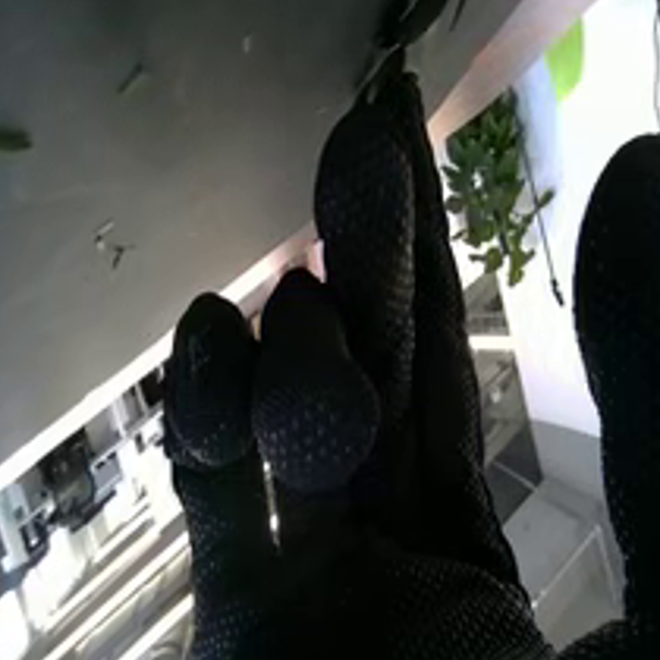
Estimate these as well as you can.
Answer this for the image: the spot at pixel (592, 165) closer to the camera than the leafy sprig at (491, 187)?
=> Yes.
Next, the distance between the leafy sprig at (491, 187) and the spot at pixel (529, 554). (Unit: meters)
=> Around 1.714 m.
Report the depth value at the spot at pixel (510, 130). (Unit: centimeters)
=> Around 242.0 cm.
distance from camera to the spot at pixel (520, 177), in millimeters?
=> Around 2459 mm.
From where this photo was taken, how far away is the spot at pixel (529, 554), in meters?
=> Around 2.854 m.
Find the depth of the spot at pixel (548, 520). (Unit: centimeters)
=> Around 291.9 cm.
